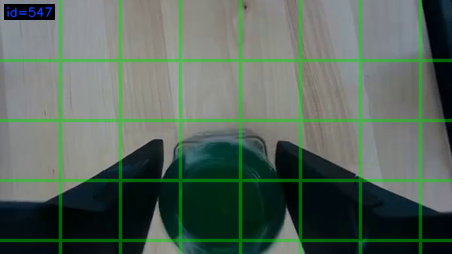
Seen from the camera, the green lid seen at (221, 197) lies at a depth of 7.7 centimeters.
